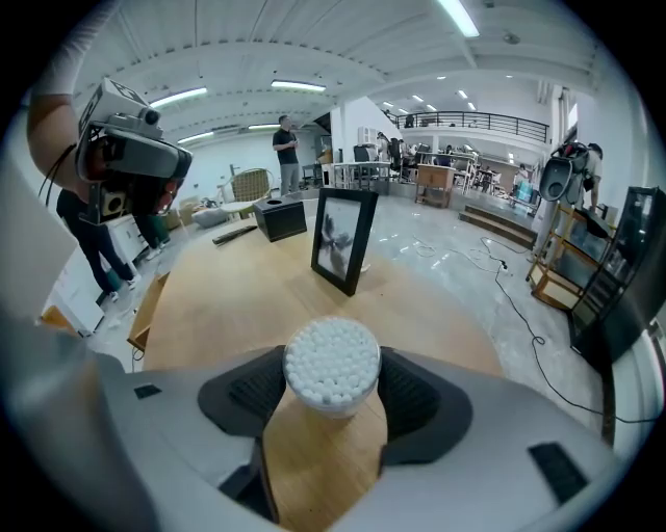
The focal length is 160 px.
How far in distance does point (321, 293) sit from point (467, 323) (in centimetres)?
23.2

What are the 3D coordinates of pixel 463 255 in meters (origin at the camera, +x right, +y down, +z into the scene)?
(1.193, -0.117, 1.160)

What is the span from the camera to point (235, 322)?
0.21 metres

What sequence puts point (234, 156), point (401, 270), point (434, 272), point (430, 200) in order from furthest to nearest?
point (234, 156) → point (430, 200) → point (434, 272) → point (401, 270)

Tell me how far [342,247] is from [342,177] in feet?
16.80

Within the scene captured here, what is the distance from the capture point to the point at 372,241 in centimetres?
144.7

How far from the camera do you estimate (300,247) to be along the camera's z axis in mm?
397

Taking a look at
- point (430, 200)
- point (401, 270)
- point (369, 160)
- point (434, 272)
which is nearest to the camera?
point (401, 270)

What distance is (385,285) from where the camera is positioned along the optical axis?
26.0 centimetres

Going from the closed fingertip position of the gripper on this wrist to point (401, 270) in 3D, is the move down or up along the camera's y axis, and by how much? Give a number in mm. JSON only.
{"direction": "up", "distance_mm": 48}

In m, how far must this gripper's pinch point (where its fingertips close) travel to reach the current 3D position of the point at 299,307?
0.14

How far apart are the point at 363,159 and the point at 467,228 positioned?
10.949 feet

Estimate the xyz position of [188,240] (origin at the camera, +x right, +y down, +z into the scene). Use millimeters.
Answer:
(-2333, -454, 2025)

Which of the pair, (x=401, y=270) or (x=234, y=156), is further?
(x=234, y=156)

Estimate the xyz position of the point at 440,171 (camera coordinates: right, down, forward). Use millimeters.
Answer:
(1935, -1703, 2172)

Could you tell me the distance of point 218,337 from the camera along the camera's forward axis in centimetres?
18.7

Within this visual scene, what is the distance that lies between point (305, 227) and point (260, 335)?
364 mm

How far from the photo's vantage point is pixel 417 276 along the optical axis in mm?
269

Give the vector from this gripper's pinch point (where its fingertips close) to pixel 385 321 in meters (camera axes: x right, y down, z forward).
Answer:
(0.081, 0.020, 0.094)

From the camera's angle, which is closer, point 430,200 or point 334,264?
point 334,264

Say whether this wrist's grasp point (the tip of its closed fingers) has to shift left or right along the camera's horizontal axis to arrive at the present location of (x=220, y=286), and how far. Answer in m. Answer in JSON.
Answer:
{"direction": "left", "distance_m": 0.225}

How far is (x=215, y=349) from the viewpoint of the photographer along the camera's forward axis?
170 mm

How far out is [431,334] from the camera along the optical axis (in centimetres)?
17.6

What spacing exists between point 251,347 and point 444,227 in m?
2.30

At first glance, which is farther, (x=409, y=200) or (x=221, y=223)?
(x=409, y=200)

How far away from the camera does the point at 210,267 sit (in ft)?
1.16

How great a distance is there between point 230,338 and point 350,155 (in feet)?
17.54
